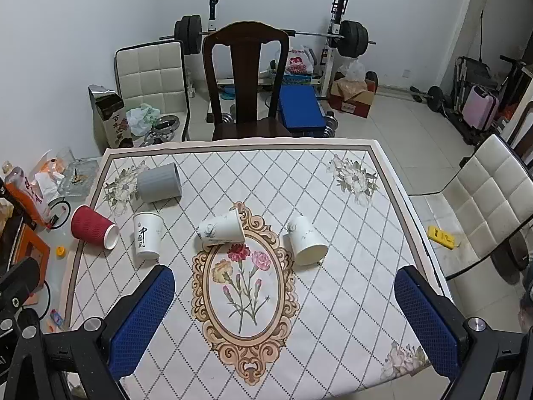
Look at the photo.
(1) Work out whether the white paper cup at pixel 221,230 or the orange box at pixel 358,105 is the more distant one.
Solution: The orange box lies farther out.
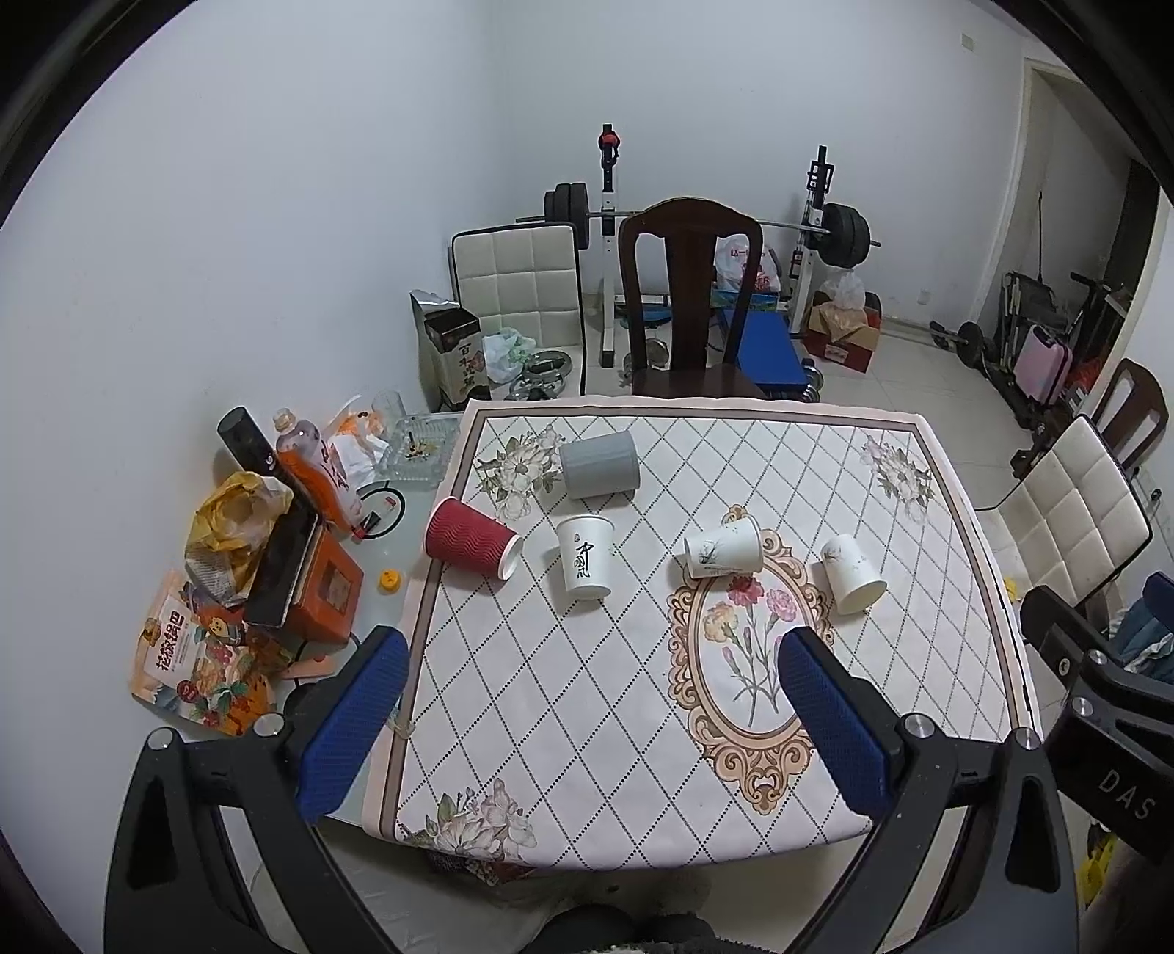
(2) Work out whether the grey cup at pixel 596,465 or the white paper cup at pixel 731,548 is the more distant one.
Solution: The grey cup lies farther out.
